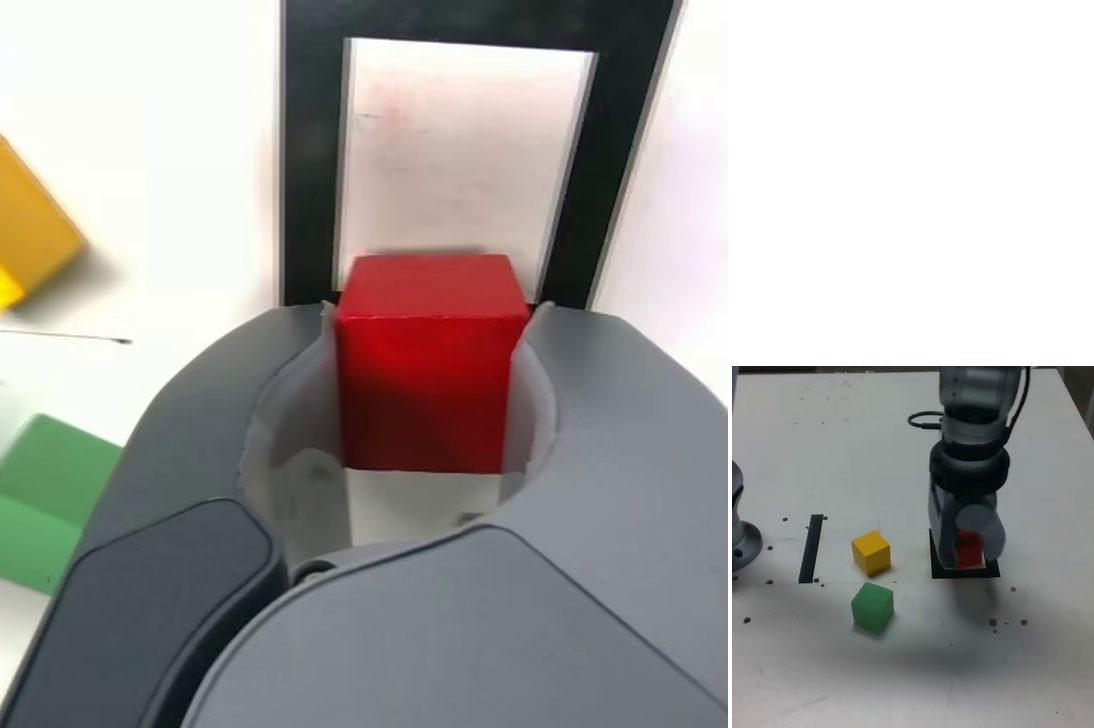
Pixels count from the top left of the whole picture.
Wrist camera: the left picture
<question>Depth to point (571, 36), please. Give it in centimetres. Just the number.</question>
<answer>14.9</answer>
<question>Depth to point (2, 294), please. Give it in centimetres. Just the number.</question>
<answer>14.1</answer>
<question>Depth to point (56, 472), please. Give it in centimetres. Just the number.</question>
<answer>19.4</answer>
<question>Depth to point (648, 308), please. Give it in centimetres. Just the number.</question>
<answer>18.7</answer>
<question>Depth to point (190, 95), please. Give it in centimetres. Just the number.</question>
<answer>15.5</answer>
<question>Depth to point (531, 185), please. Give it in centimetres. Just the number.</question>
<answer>16.8</answer>
